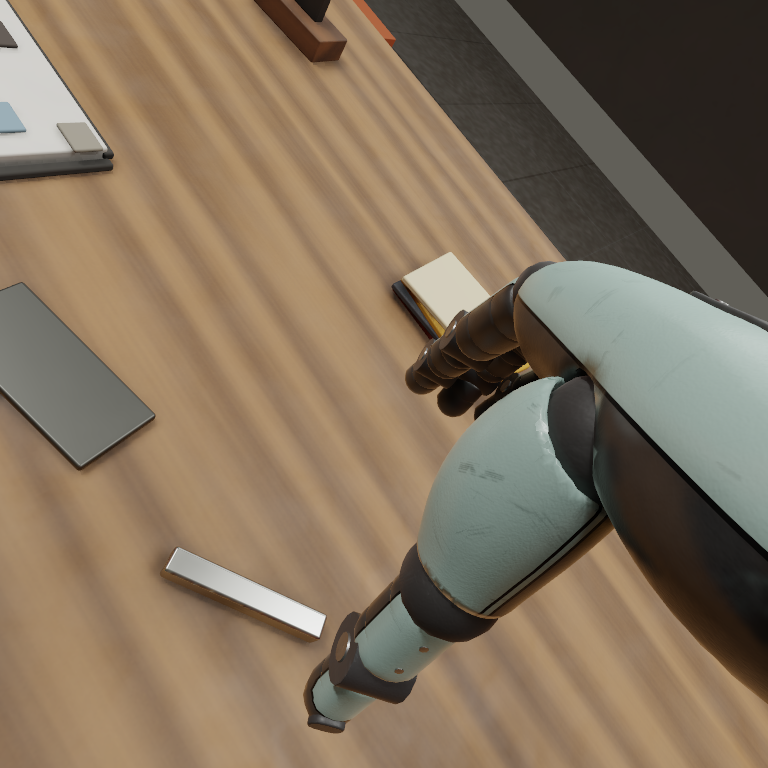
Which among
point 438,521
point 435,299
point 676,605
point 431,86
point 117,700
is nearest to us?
point 676,605

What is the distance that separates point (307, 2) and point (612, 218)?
2760 mm

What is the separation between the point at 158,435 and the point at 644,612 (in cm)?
39.4

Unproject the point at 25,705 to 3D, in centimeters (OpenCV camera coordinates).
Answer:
(-15.1, 13.5, 22.6)

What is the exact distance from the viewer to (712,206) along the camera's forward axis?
3645mm

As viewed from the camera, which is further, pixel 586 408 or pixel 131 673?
pixel 131 673

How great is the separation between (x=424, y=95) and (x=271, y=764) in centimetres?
72.0

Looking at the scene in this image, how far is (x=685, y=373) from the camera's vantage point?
2.79 inches

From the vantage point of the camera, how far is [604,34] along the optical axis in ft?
12.139

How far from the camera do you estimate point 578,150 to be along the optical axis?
3211 mm

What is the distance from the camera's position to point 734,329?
0.076m

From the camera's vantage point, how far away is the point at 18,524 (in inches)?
10.08

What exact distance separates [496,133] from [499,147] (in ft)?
0.393

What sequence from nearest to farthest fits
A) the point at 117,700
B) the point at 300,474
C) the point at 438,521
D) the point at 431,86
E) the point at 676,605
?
the point at 676,605 < the point at 438,521 < the point at 117,700 < the point at 300,474 < the point at 431,86

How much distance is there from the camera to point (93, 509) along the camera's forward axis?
275 mm

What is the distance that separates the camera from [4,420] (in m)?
0.275

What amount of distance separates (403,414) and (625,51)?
428.9cm

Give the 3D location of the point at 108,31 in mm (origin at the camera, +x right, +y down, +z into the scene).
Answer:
(-235, -301, 459)

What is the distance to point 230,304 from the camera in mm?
381

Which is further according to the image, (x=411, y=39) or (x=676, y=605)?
(x=411, y=39)

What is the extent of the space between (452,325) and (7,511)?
231 millimetres

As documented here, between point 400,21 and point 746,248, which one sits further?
point 746,248

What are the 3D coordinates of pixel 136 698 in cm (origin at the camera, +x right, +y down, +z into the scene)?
(-11.3, 14.4, 24.6)
